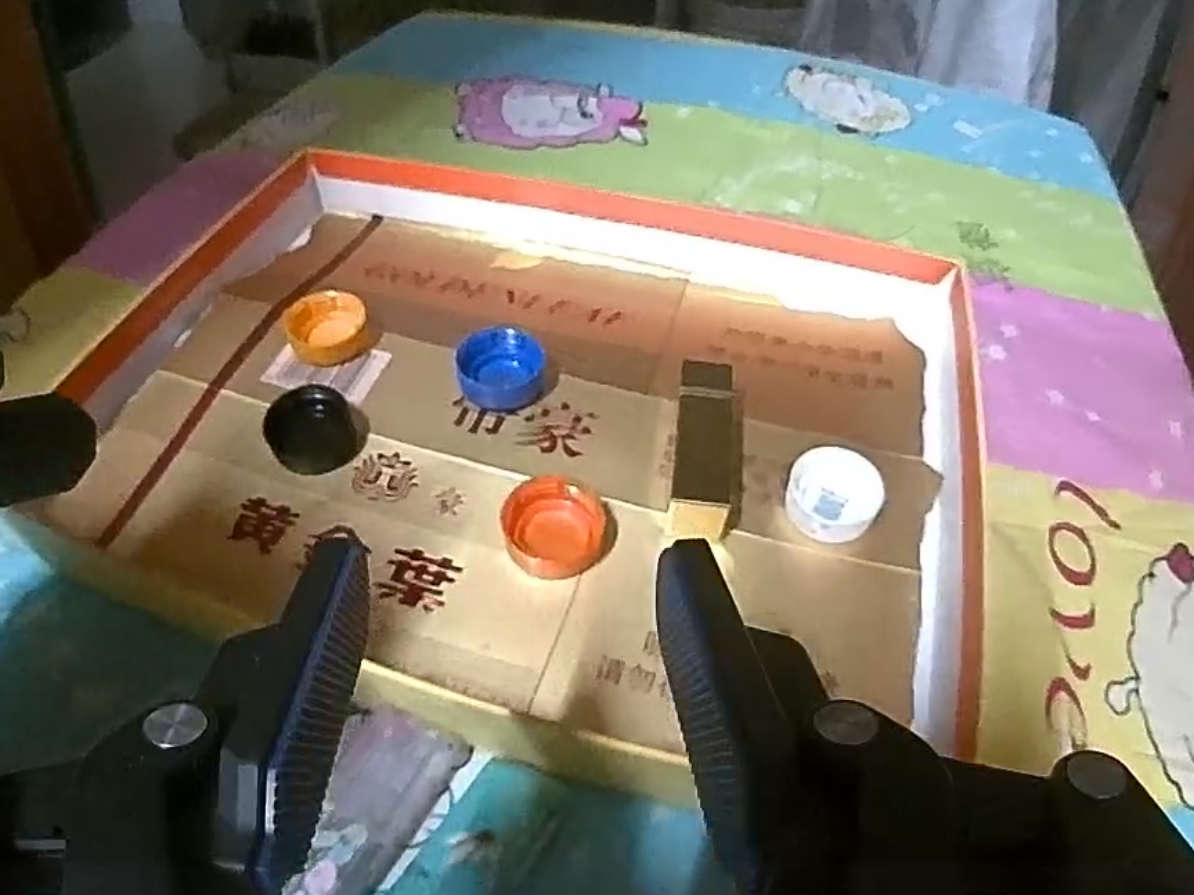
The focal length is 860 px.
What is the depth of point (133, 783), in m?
0.065
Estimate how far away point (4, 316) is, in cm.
35.0
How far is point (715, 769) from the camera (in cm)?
8.2
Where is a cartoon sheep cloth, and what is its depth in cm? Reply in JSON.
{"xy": [507, 112], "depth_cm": 49.8}
